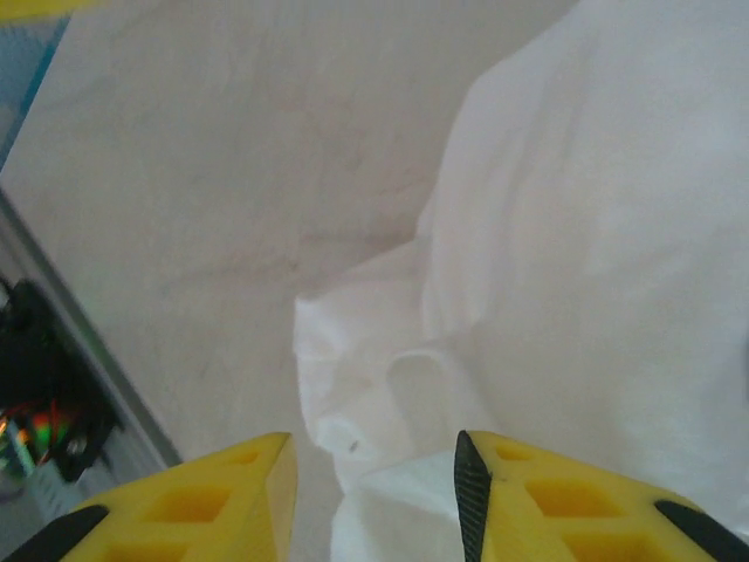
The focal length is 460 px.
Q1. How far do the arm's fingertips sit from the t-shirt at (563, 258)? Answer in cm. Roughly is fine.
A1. 14 cm

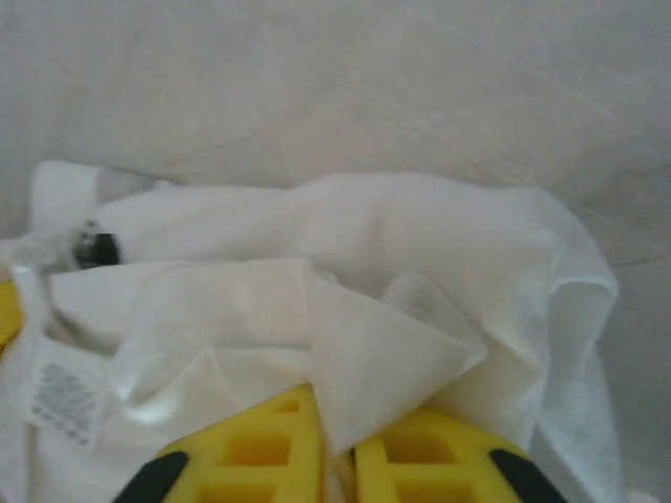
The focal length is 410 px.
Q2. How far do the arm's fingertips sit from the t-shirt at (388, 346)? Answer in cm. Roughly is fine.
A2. 3 cm

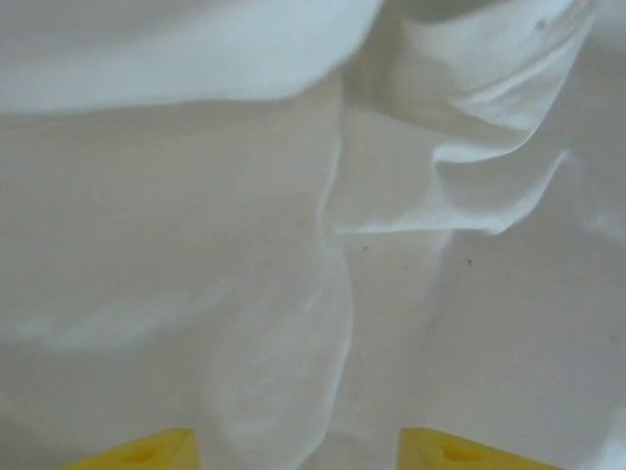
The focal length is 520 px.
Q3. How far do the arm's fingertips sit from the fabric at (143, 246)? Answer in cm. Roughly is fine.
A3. 12 cm

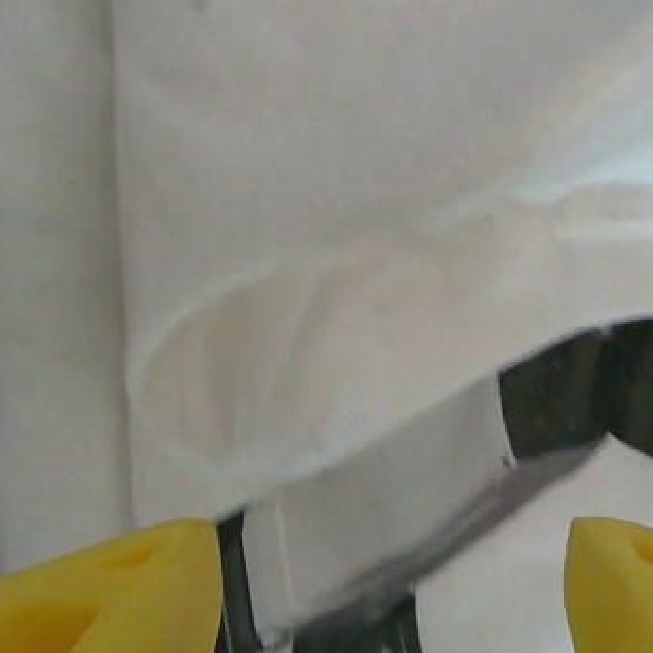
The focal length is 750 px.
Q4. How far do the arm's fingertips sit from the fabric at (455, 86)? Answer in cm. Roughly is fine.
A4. 10 cm

